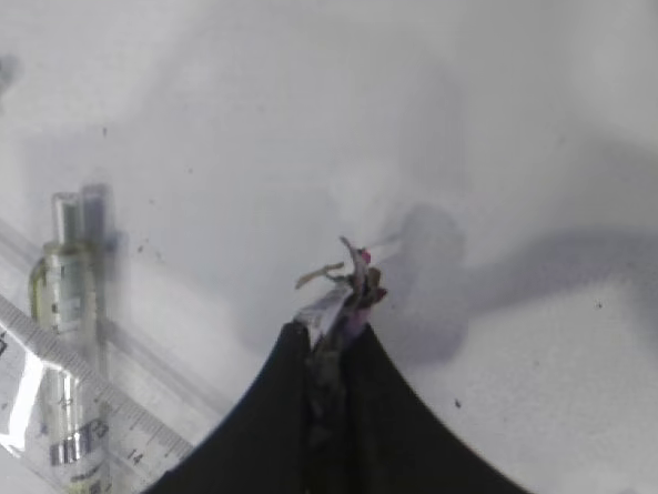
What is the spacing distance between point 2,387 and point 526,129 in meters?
0.136

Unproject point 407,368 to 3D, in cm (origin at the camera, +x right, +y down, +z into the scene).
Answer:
(1.9, 2.9, 13.0)

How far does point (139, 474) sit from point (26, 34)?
4.21 inches

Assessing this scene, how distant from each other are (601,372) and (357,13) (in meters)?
0.097

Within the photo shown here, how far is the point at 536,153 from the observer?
0.116 meters

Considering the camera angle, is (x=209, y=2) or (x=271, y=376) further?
(x=209, y=2)

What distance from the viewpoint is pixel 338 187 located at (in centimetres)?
12.1

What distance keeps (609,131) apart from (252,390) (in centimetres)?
8.9

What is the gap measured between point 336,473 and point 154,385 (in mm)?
56

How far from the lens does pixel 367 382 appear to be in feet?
0.300

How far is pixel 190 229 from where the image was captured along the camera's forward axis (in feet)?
0.414

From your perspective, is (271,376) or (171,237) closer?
(271,376)

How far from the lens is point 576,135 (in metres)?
0.115

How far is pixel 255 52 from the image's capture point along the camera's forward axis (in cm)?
11.6

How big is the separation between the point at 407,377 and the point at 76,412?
0.078 metres

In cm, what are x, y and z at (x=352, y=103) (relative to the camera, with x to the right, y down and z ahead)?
(0.5, -3.1, 11.7)

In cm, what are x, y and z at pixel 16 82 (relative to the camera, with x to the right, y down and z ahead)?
(-7.0, -3.7, 12.1)

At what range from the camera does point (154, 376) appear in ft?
0.441

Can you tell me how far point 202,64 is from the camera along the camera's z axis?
0.117 metres

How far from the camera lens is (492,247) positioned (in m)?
0.122
